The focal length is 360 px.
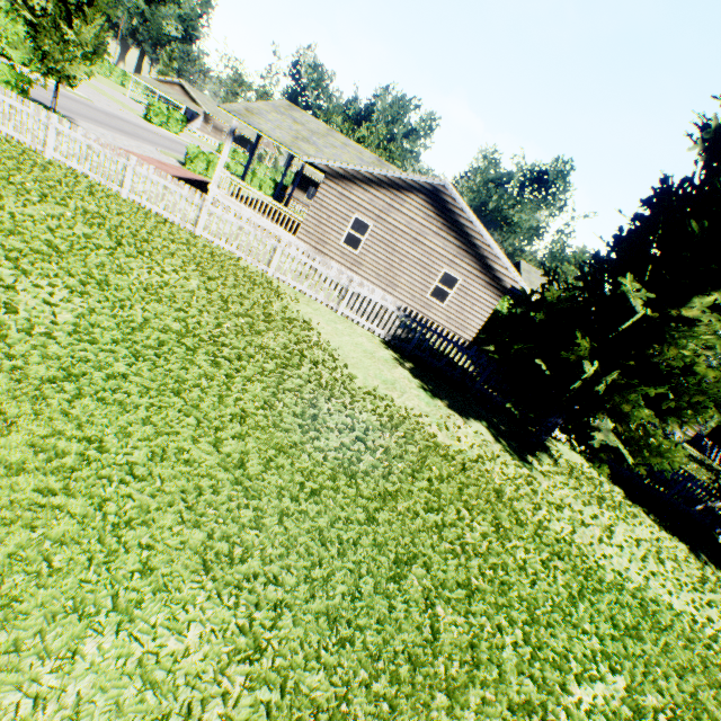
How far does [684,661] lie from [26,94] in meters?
28.0

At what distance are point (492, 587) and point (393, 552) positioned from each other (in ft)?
4.77

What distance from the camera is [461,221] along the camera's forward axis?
54.5ft

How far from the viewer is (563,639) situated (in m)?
4.33

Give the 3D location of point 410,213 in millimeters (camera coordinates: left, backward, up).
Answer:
(-2347, -16875, 6882)

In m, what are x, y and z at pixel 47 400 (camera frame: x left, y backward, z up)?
(3.02, -3.49, -0.39)

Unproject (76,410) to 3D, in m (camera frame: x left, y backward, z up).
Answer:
(2.76, -3.50, -0.49)

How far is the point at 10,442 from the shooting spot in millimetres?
2977

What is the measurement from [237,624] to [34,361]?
3.37m

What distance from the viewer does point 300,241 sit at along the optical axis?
711 inches

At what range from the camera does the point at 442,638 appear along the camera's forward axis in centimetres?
356

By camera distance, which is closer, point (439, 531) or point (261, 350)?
point (439, 531)

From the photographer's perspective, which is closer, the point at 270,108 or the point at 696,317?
the point at 696,317

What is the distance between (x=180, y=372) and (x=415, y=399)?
526cm

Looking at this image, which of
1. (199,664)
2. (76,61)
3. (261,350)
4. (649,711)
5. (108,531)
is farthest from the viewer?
(76,61)

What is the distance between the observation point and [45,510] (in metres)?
2.71

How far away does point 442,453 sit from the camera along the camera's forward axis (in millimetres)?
6906

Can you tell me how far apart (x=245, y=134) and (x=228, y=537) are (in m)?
85.2

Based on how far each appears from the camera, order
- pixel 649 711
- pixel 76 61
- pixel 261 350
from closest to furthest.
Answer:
pixel 649 711, pixel 261 350, pixel 76 61

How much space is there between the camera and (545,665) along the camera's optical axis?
389 centimetres

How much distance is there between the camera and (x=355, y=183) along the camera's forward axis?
16891 millimetres

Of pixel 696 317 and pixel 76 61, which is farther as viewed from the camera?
pixel 76 61

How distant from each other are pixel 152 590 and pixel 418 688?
89.7 inches
